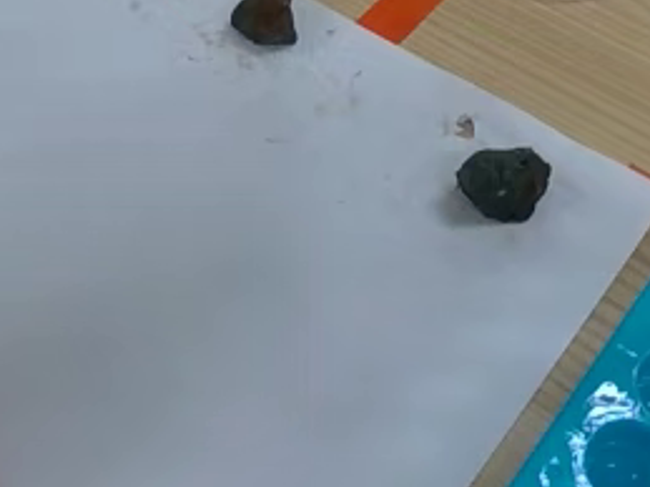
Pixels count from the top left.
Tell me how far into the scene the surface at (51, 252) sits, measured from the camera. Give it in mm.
330 mm
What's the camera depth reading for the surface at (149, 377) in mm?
306 mm
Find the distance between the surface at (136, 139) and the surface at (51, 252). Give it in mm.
51 mm
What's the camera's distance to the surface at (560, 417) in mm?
268 mm
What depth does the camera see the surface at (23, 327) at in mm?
317 mm
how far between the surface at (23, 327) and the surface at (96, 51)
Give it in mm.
116 mm
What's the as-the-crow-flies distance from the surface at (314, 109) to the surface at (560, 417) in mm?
146 mm
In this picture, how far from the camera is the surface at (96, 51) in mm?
375 mm
